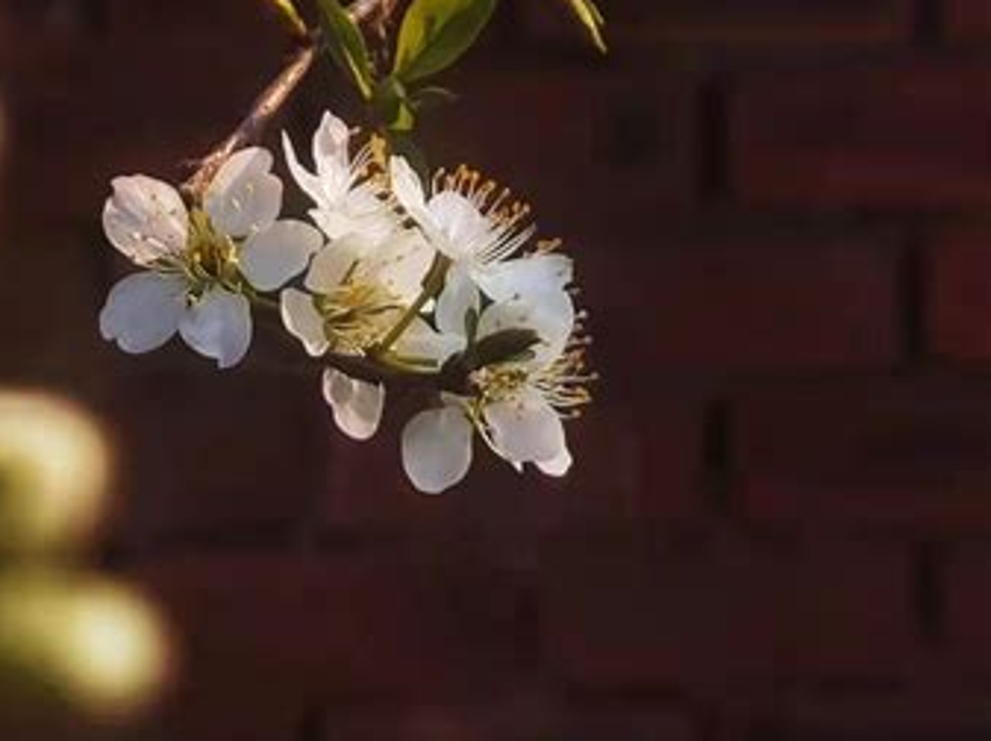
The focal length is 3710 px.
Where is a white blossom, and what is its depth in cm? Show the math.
Pixel: (201, 257)
Opposite edges: (104, 336), (280, 192)
Span in pixels = √((280 − 104)² + (336 − 192)²) = 227 px
True span ≈ 2.9 cm
Distance from the camera = focal length × true span ÷ span in pixels = 3710 × 2.9 ÷ 227 = 47.4 cm
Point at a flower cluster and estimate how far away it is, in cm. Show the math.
Pixel: (366, 292)
Opposite edges: (107, 204), (583, 374)
Span in pixels = √((583 − 107)² + (374 − 204)²) = 505 px
True span ≈ 6.3 cm
Distance from the camera = focal length × true span ÷ span in pixels = 3710 × 6.3 ÷ 505 = 46.3 cm
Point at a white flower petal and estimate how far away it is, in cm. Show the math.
Pixel: (527, 277)
Opposite edges: (480, 283), (571, 269)
Span in pixels = √((571 − 480)² + (283 − 269)²) = 92 px
True span ≈ 1.2 cm
Distance from the camera = focal length × true span ÷ span in pixels = 3710 × 1.2 ÷ 92 = 48.4 cm
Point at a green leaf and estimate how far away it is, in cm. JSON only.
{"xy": [451, 10], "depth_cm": 44.6}
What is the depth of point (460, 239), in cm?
45.8
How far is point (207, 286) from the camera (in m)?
0.468
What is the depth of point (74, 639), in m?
0.695
